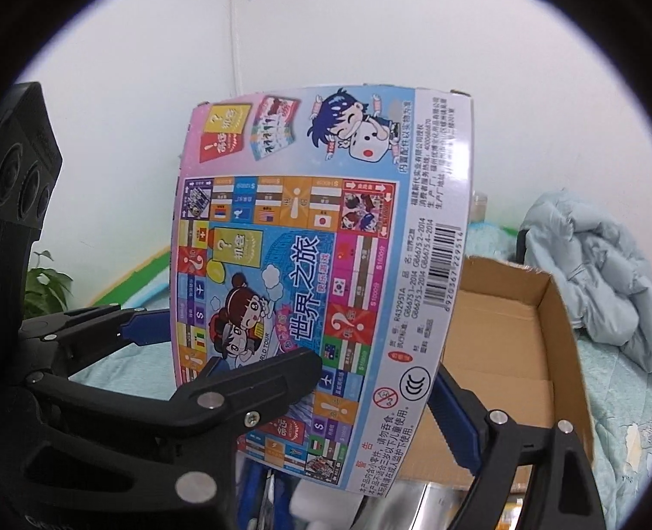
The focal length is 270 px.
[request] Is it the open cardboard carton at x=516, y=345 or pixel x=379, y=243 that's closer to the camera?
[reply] Pixel x=379, y=243
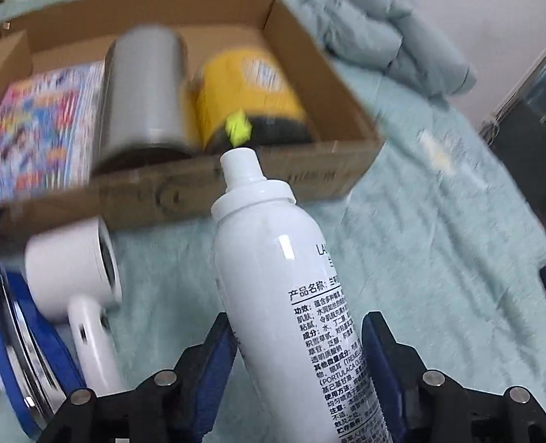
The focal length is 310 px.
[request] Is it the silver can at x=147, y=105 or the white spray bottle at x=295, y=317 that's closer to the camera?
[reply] The white spray bottle
